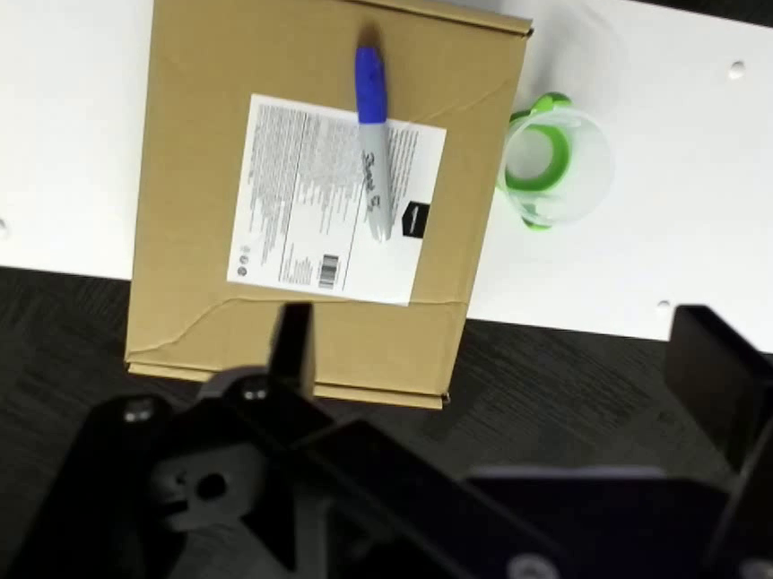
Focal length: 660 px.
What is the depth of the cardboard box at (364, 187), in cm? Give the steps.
Physical span: about 25.0 cm
Edge pixels: (142, 161), (490, 203)
Span in pixels = sqrt((490 - 142)^2 + (203 - 161)^2) = 351 px
Distance from the camera = focal length * physical span / span in pixels = 660 * 25.0 / 351 = 47.0 cm
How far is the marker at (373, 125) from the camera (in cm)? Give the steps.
Physical span: about 14.6 cm
Edge pixels: (366, 28), (382, 239)
Span in pixels = sqrt((382 - 366)^2 + (239 - 28)^2) = 212 px
Distance from the camera = focal length * physical span / span in pixels = 660 * 14.6 / 212 = 45.5 cm
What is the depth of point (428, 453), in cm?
135.6
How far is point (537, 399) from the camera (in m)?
1.344
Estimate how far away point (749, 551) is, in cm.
7.2
